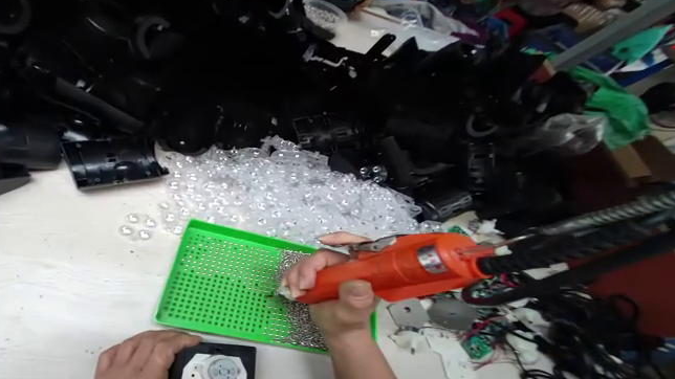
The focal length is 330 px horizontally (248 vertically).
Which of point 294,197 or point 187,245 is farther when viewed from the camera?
point 294,197

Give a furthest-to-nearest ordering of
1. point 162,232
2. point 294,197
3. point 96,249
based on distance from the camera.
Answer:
point 294,197 > point 162,232 > point 96,249

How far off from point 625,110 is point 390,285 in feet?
4.32

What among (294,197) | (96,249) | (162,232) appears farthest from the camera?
(294,197)

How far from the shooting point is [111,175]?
355 mm

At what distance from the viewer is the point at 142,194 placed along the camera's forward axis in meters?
0.36

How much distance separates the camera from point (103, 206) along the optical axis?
1.072ft

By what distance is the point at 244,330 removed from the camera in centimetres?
33.3

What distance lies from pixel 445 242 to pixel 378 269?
48 mm

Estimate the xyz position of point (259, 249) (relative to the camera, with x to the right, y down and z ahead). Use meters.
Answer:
(-0.092, 0.097, 0.397)

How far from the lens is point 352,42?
0.89 metres

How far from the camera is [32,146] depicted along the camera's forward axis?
10.86 inches

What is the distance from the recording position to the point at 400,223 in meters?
0.53

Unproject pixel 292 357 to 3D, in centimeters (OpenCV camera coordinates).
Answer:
(-4.4, 23.6, 34.3)

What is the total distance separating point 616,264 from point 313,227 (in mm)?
558

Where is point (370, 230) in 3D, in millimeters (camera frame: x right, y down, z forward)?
(40, 72, 479)

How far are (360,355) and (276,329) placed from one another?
0.362 feet

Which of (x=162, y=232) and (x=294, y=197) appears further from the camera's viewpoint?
(x=294, y=197)

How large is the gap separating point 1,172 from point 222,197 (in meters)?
0.25

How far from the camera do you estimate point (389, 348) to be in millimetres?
439

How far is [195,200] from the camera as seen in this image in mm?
391

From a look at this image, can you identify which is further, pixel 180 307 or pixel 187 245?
pixel 187 245

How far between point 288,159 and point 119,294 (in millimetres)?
296
